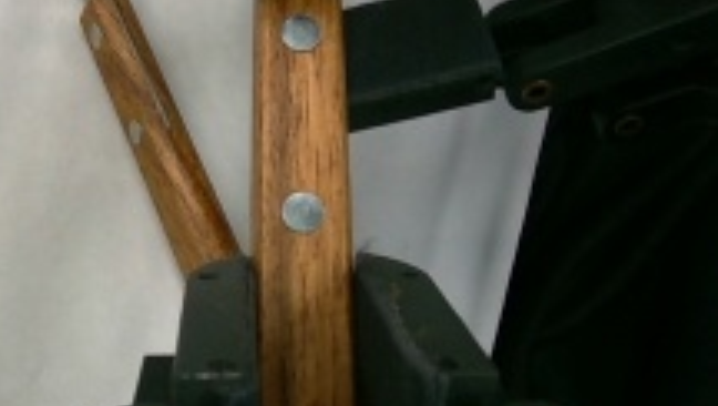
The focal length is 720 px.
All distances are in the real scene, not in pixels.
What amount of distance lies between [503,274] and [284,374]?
124 millimetres

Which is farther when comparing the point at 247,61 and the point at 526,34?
the point at 247,61

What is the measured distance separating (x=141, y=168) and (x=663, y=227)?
0.20 m

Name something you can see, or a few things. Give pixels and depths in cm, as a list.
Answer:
- wooden-handled fork (154, 144): 16.2 cm
- knife (304, 131): 9.4 cm

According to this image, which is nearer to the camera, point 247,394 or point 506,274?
point 247,394

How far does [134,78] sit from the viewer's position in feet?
0.54

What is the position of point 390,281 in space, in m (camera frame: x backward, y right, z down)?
(-0.087, 0.003, 0.009)

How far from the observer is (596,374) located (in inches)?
10.37

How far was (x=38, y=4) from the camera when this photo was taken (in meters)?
0.18

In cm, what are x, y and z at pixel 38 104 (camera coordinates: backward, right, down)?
(-17.0, -7.9, -2.5)

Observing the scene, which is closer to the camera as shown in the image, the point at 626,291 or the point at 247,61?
the point at 247,61

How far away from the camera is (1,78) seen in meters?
0.17

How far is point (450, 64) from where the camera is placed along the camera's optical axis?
128mm

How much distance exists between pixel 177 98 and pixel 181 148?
0.03 metres

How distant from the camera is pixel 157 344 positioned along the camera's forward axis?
162 millimetres

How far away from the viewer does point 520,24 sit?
0.453ft

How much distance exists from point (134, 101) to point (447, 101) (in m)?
0.08

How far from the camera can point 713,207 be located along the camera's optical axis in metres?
0.29
